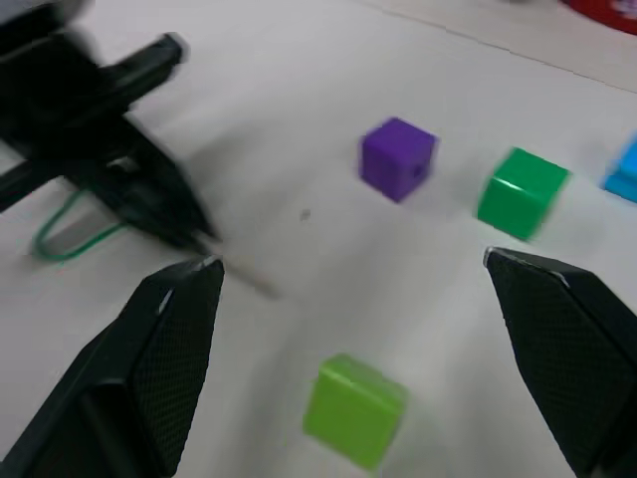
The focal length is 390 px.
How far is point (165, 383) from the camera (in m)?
0.065
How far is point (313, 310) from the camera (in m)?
0.168
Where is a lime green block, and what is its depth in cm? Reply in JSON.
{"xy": [352, 410], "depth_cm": 12.6}
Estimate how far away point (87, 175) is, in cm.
16.1
